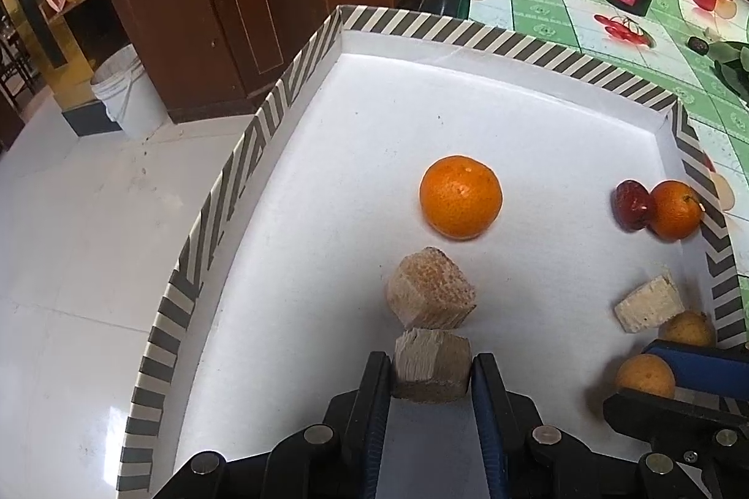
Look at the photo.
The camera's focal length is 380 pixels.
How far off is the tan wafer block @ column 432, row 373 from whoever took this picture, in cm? about 10.7 centimeters
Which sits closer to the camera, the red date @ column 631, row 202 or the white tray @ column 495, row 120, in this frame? the red date
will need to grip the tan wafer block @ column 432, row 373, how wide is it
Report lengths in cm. about 2.4 centimeters
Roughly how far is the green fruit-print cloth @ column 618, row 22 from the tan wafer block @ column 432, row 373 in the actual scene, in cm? about 41.3 centimeters
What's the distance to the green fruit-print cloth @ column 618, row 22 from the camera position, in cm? about 30.2 centimeters
